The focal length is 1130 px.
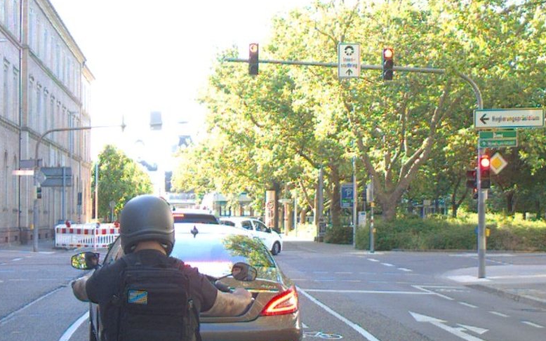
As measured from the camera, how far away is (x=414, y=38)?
5052cm

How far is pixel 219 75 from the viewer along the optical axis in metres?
74.4

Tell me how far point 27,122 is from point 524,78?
25877 mm

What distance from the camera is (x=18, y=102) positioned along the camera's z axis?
5936 centimetres

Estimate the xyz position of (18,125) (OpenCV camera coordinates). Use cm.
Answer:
(-1318, -224, 5811)

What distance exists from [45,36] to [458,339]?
189 ft

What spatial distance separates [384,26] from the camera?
5773 cm

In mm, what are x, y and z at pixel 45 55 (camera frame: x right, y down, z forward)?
(-13967, -6725, 69300)

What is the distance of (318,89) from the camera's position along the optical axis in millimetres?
60400

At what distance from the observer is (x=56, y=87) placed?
74347mm

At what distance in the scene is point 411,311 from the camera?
19.3 metres

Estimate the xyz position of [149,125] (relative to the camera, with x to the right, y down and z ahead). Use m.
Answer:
(-5.68, -1.95, 51.75)

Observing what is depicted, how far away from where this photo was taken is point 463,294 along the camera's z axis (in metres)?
24.4

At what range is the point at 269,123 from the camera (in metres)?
72.7

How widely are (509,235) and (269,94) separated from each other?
26741 millimetres

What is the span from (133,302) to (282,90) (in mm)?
65995
